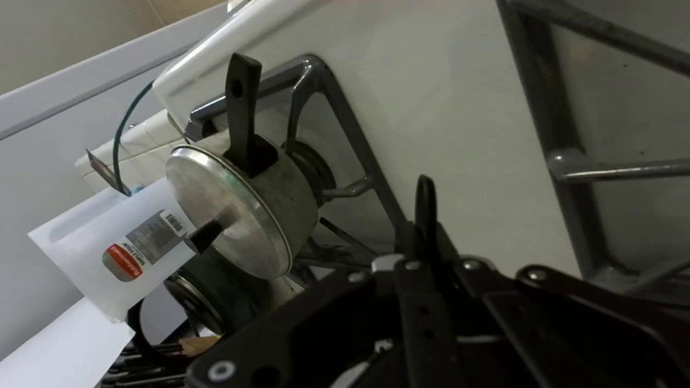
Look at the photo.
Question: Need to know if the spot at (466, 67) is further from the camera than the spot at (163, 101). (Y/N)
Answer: N

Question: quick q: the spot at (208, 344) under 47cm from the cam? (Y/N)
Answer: N

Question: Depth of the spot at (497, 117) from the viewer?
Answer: 25.9cm

